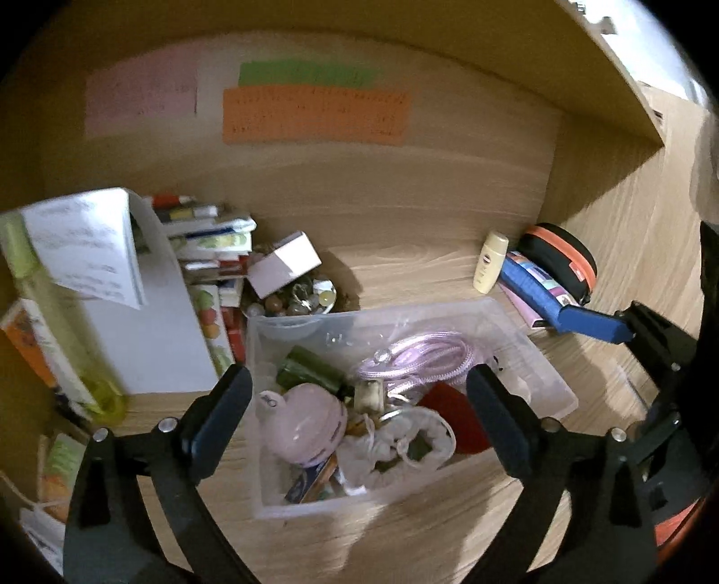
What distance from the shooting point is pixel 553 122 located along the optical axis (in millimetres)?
324

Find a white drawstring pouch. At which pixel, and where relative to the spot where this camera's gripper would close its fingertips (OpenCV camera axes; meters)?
(405, 445), offset (0.027, 0.058, 0.017)

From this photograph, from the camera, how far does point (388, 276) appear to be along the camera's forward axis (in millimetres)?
398

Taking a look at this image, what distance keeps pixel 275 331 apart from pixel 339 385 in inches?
2.83

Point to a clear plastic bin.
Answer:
(557, 395)

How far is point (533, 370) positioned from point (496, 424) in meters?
0.192

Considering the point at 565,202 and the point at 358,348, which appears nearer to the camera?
the point at 358,348

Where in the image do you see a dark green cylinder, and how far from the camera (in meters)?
(310, 373), 0.216 meters

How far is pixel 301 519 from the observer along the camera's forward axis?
0.152 metres

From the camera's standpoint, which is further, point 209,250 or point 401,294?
point 401,294

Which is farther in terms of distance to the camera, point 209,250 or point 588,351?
point 588,351

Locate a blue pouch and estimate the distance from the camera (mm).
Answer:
(535, 288), 349 mm

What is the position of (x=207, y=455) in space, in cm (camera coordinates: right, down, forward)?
(-4.7, 5.0, 6.5)

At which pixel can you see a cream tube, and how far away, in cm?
[490, 261], 39.3 cm

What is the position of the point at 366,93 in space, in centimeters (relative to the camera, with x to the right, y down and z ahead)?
(0.7, -21.7, 24.6)

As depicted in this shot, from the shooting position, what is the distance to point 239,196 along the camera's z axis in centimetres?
26.8

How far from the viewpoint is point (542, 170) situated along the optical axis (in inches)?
14.76

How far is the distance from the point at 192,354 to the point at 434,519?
0.248m

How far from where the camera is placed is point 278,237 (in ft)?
1.023

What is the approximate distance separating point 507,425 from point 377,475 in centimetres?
9.5

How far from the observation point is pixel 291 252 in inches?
10.00

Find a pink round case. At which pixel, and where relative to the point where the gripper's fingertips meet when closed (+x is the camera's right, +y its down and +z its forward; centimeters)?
(306, 427), offset (-3.4, 5.0, 2.6)

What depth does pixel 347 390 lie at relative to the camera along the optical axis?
0.222 m
